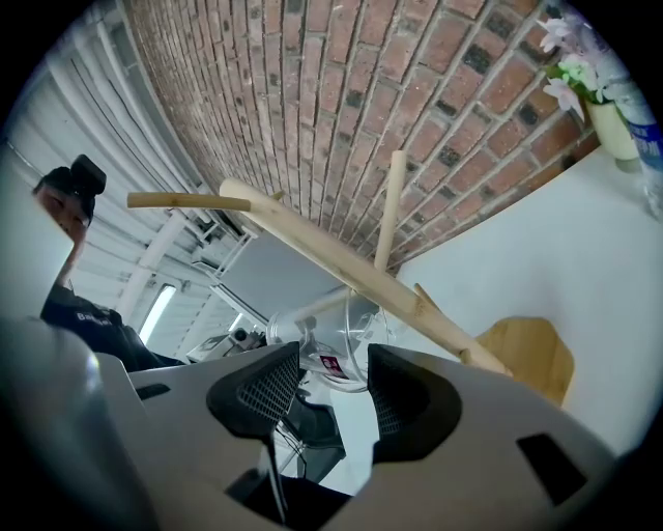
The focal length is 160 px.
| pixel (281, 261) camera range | 91 cm |
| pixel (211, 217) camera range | 153 cm |
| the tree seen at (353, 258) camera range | 9 cm |
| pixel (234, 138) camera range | 52 cm |
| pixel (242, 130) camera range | 46 cm |
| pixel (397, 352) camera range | 9 cm |
